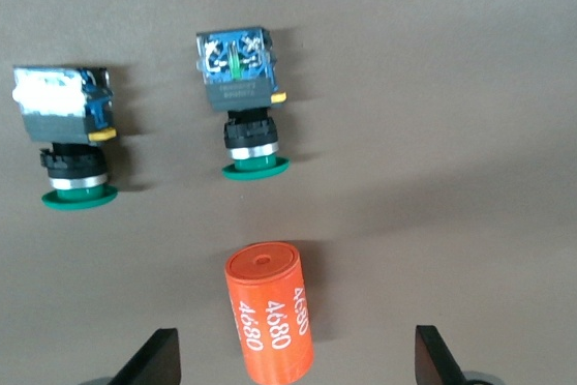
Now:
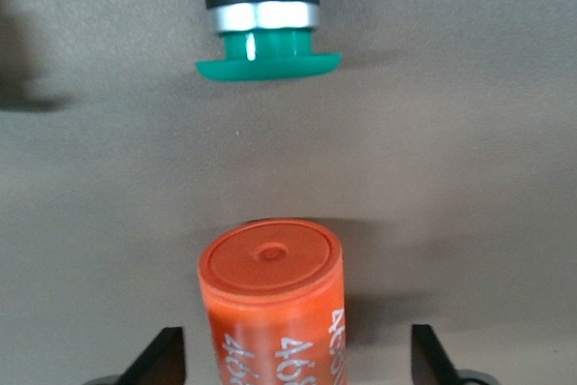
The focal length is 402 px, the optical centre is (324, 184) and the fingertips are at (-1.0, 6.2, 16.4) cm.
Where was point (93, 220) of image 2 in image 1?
[162, 247]
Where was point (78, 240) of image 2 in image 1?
[153, 259]
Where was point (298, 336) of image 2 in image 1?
[277, 300]
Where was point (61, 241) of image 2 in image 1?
[143, 260]
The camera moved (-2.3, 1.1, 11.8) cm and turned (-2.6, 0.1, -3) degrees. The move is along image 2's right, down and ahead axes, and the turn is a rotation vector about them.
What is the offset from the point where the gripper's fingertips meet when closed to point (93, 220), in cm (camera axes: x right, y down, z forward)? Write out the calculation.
In image 1: (162, 247)
Lens distortion: small
With the camera's turn undone = (162, 247) rotated by (2.6, -0.1, 3) degrees = (160, 220)
Shift in x = 160 − 93 = 67 px
Pixels from centre = 160 − 324 = -164 px
Depth = (focal length × move right − pixels from centre × move ahead) ÷ shift = (402 × (-2.3) − (-164) × 11.8) ÷ 67 = (-924.6 − (-1935.2)) ÷ 67 = 1010.6 ÷ 67 = 15.1 cm
Right of the camera = (x − centre x) × depth ÷ focal length = (93 − 324) × 15.1 ÷ 402 = -8.7 cm
Down from the camera = (y − centre y) × depth ÷ focal length = (220 − 184) × 15.1 ÷ 402 = 1.4 cm
From the fingertips = (right, down, depth) − fingertips = (-8.7, 1.4, 15.1) − (-1.0, 6.2, 16.4) = (-7.7, -4.8, -1.3) cm
Between the fingers? no
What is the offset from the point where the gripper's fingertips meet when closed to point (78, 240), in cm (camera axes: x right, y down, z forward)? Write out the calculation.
In image 1: (153, 259)
Lens distortion: small
With the camera's turn undone = (153, 259) rotated by (2.6, -0.1, 3) degrees = (150, 231)
Shift in x = 150 − 78 = 72 px
Pixels from centre = 150 − 324 = -174 px
Depth = (focal length × move right − pixels from centre × move ahead) ÷ shift = (402 × (-2.3) − (-174) × 11.8) ÷ 72 = (-924.6 − (-2053.2)) ÷ 72 = 1128.6 ÷ 72 = 15.7 cm
Right of the camera ≈ -9.8 cm
Down from the camera ≈ 2.2 cm
From the fingertips = (right, down, depth) − fingertips = (-9.8, 2.2, 15.7) − (-1.0, 6.2, 16.4) = (-8.8, -4.0, -0.7) cm
Between the fingers? no
